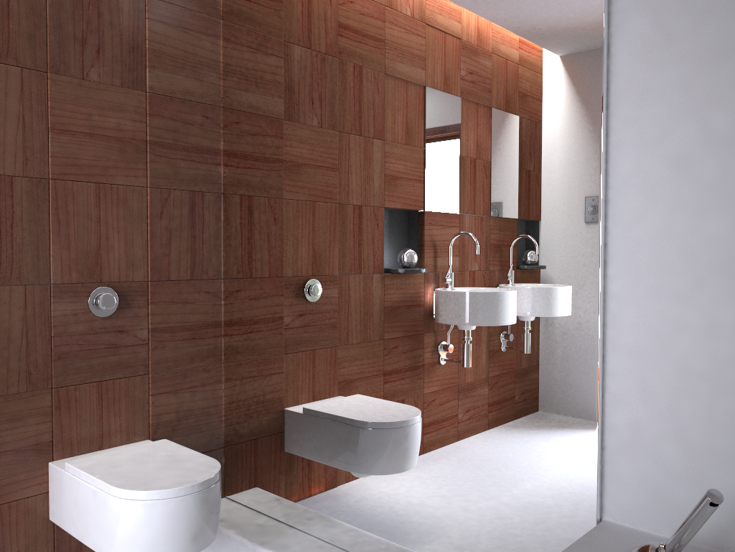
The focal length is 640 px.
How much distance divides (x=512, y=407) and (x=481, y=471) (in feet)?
0.66

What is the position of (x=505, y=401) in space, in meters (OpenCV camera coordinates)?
(0.34, 0.31, 1.57)

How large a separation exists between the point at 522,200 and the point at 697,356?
1.68 feet

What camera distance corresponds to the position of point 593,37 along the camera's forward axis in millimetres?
1403

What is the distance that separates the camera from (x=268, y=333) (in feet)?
7.23

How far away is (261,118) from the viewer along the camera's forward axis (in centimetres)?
220

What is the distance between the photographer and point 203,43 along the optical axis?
2.29 meters

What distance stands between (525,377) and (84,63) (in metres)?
1.62

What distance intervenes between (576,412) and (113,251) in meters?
1.50

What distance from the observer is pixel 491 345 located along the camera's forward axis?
1599mm

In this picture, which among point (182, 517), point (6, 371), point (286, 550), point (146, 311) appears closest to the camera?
point (182, 517)

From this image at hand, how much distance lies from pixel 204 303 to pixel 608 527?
1.52 m

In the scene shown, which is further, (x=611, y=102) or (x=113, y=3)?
(x=113, y=3)

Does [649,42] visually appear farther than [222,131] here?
No

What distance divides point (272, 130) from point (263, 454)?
112cm

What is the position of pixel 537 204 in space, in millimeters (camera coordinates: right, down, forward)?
(401, -169, 1504)

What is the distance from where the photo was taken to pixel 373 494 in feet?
6.18

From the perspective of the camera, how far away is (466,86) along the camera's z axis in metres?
1.63

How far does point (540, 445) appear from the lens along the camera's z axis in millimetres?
1514

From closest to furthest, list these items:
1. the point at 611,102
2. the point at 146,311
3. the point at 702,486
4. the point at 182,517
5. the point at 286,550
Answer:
the point at 702,486
the point at 611,102
the point at 182,517
the point at 286,550
the point at 146,311

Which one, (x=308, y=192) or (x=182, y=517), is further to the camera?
(x=308, y=192)

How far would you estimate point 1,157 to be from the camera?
71.9 inches

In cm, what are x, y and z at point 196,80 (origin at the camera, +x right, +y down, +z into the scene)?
(-61, -70, 227)
